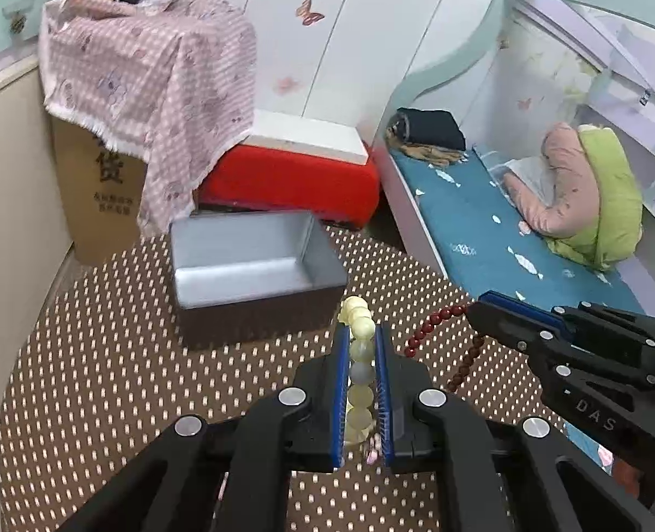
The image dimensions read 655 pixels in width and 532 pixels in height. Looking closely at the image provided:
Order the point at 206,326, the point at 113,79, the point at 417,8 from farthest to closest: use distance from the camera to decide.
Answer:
the point at 417,8, the point at 113,79, the point at 206,326

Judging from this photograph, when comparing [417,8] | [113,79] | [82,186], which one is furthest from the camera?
[417,8]

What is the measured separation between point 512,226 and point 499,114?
73.3 cm

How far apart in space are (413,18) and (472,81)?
451mm

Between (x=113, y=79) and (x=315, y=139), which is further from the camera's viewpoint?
(x=315, y=139)

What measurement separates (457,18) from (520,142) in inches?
32.72

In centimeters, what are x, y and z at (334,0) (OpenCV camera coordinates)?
(-0.6, -110.4, 109.4)

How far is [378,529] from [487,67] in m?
1.79

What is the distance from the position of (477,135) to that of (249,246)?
1.70 metres

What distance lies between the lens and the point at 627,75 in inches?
42.87

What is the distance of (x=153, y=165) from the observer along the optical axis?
27.33 inches

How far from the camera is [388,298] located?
1.233 ft

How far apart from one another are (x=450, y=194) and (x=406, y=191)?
18.3 cm

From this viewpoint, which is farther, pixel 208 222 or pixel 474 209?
pixel 474 209

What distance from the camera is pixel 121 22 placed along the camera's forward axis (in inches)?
23.33

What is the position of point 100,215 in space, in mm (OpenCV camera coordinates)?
(-754, -150, 919)

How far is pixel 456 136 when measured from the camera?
134.7 cm

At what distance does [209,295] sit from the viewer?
12.22 inches

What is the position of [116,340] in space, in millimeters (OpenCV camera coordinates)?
(-187, 67, 252)

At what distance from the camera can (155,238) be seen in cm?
34.3

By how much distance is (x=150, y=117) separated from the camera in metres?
0.67

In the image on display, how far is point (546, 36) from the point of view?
45.34 inches
